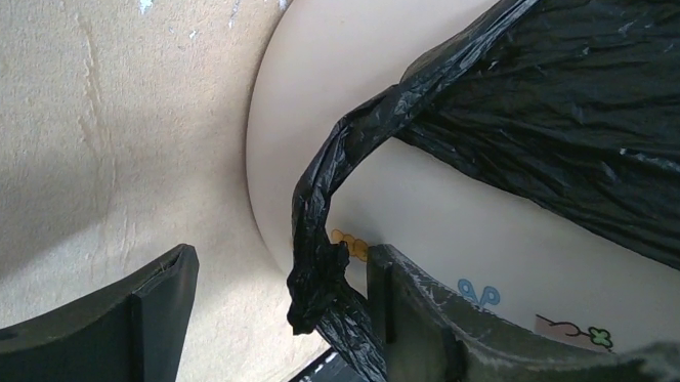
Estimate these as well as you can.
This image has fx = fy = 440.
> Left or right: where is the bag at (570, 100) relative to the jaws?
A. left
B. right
B
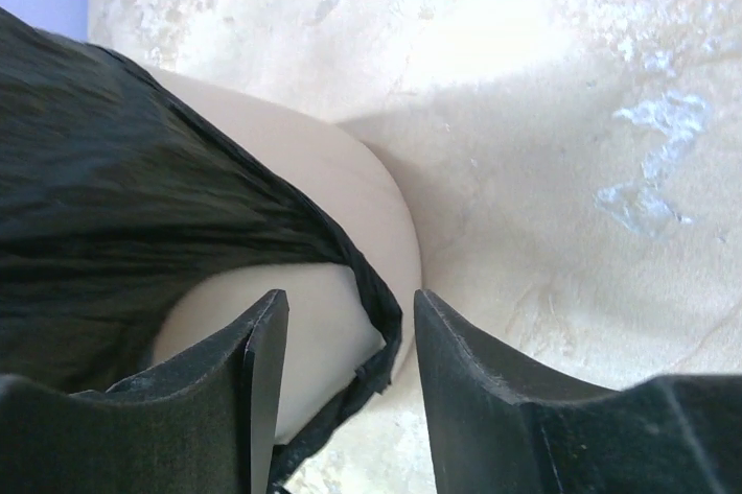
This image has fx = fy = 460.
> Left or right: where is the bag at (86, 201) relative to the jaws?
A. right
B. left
B
